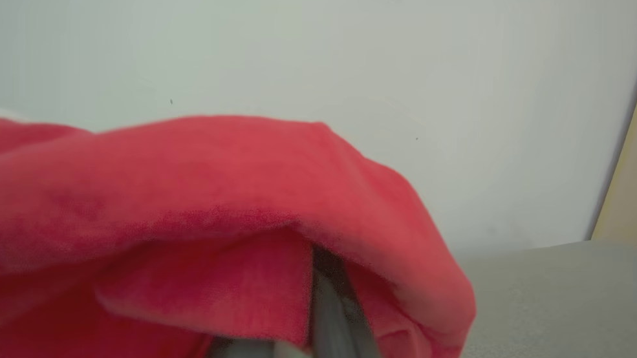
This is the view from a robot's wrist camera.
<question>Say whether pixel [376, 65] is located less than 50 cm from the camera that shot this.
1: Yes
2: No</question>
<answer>2</answer>
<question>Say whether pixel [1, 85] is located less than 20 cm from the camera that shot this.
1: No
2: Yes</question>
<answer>1</answer>
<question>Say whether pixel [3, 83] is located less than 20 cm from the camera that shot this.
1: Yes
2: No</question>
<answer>2</answer>
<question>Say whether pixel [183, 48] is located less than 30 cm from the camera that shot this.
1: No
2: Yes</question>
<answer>1</answer>
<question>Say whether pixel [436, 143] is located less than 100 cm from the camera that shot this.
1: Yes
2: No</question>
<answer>1</answer>
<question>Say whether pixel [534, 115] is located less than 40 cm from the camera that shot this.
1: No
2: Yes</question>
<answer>1</answer>
